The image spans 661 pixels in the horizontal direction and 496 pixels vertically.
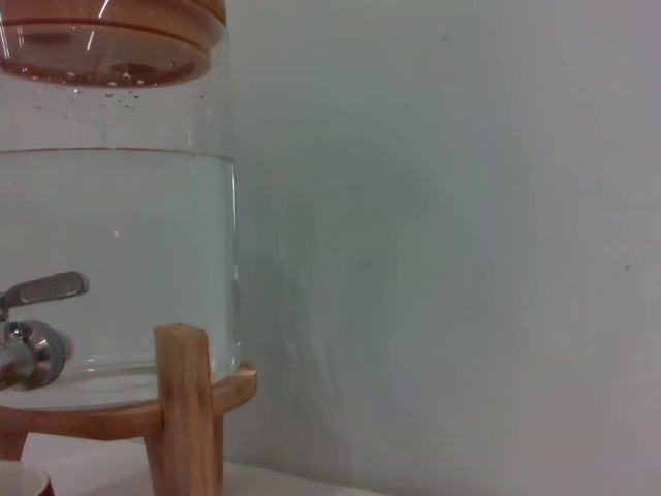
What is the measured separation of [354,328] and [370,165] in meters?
0.12

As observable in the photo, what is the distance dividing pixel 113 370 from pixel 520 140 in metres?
0.27

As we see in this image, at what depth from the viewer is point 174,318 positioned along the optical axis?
33.0 cm

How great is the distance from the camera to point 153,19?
321 millimetres

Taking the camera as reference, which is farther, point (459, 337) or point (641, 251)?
point (459, 337)

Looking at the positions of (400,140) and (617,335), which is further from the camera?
(400,140)

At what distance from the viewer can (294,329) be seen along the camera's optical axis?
1.598 feet

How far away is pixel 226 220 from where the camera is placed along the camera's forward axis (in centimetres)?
36.3

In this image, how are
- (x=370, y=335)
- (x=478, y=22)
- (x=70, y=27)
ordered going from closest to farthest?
(x=70, y=27) → (x=478, y=22) → (x=370, y=335)

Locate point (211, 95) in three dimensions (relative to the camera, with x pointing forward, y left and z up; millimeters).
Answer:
(361, 73, 90)

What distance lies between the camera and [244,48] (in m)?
0.49

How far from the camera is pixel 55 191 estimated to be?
311 millimetres

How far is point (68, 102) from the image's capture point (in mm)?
312

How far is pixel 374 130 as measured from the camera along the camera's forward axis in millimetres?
440

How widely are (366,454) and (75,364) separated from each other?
230 mm

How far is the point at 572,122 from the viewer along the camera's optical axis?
37.4 cm

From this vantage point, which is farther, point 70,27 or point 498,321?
point 498,321

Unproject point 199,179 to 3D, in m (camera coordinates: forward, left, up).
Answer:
(0.343, 0.076, 0.039)

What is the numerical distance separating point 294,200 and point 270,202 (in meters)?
0.02

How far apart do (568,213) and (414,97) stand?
12.7 centimetres

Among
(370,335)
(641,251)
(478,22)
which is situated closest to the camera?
(641,251)

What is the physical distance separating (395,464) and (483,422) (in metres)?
0.08

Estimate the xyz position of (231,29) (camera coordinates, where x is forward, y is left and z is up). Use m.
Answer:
(0.500, 0.084, 0.176)
